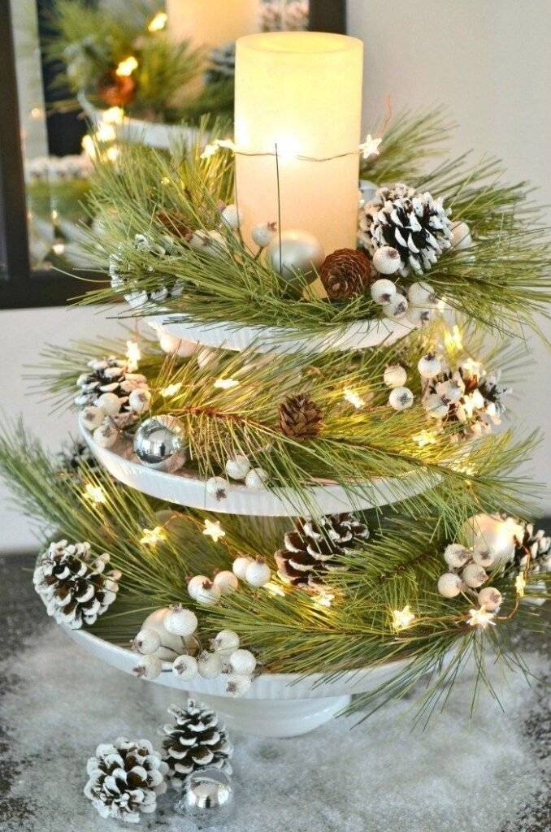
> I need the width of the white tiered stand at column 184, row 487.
24.3 centimeters.
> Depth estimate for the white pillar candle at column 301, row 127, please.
89.9 centimeters.
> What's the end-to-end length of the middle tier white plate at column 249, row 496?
20.2 centimeters.
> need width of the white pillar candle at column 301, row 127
7.1 centimeters.
